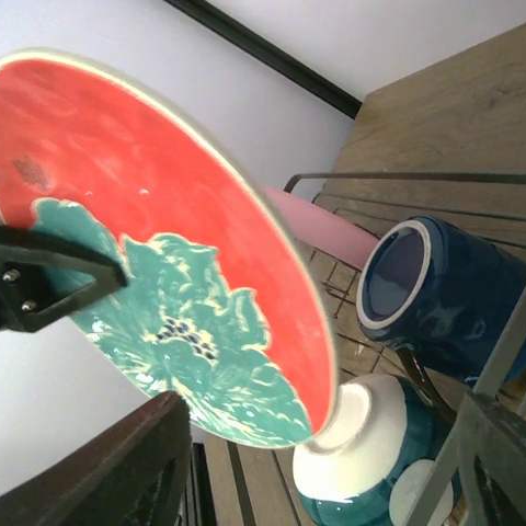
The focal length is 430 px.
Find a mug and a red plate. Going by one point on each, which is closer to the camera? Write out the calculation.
Mug: pixel (441, 290), depth ≈ 22.0 cm
Red plate: pixel (90, 161), depth ≈ 19.2 cm
Comparison: 19.2 < 22.0
Closer to the camera: red plate
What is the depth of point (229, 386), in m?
0.234
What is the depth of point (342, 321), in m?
0.509
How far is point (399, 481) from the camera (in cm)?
23.3
